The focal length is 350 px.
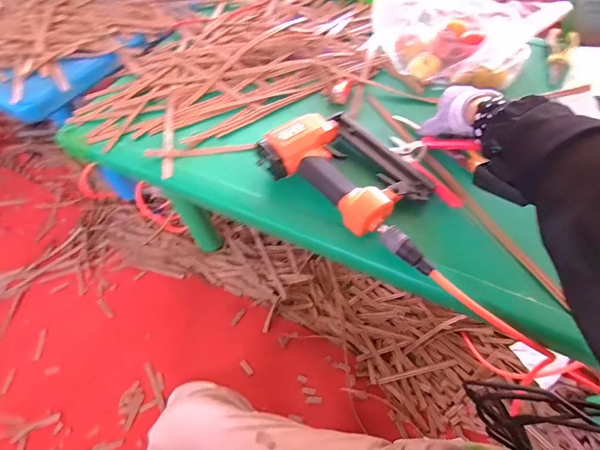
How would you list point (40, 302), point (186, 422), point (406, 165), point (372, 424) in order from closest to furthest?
point (186, 422)
point (406, 165)
point (372, 424)
point (40, 302)

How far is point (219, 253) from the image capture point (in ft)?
3.242

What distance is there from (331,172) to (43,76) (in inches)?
22.02

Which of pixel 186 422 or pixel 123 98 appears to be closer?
pixel 186 422

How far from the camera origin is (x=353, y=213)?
0.440 meters

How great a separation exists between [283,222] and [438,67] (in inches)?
15.17

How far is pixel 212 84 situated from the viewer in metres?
0.628

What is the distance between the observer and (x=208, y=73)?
0.641m

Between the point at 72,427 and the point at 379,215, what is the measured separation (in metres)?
0.843

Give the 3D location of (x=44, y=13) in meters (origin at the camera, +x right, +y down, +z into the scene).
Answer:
(-0.513, -0.428, 0.754)

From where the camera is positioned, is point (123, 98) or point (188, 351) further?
point (188, 351)

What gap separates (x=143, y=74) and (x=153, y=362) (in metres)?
0.639

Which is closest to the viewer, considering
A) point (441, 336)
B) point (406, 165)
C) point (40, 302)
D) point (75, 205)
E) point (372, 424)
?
point (406, 165)

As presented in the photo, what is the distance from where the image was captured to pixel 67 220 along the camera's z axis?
43.67 inches

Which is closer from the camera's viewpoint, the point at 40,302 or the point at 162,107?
the point at 162,107

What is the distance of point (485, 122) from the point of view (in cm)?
39.6

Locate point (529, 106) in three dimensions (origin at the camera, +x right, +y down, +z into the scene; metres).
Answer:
(0.247, -0.127, 0.359)

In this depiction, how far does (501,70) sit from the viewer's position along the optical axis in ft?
1.885

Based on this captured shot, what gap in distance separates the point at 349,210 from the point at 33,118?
568 millimetres

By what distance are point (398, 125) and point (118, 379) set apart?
2.734 feet

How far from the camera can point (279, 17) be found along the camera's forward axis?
0.734 m

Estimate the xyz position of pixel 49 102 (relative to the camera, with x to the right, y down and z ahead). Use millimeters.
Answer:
(-425, -210, 635)

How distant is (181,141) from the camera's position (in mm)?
568
